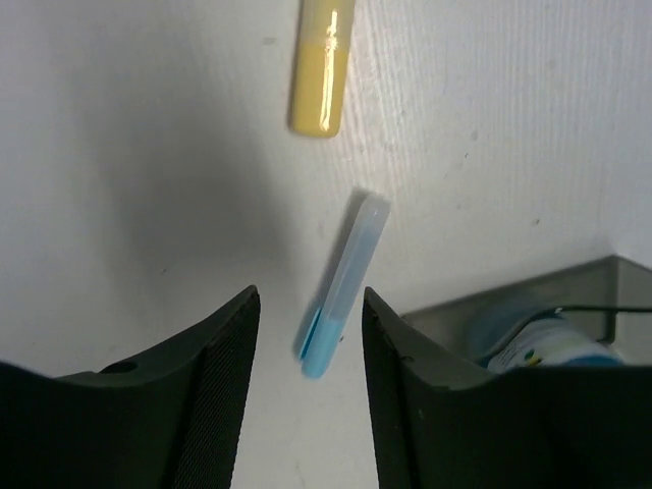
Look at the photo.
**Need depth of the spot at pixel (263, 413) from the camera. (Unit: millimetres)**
276 mm from the camera.

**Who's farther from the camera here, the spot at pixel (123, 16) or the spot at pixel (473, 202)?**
The spot at pixel (473, 202), by depth.

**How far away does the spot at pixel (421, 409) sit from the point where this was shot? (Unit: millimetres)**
Its depth is about 56 mm.

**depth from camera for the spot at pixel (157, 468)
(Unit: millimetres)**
66 mm.

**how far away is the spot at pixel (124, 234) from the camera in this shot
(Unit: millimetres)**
Close to 225 mm.

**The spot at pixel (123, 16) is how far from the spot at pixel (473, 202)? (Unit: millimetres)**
The distance is about 209 mm.

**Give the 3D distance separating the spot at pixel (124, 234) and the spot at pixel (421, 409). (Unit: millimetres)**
About 214 mm apart.

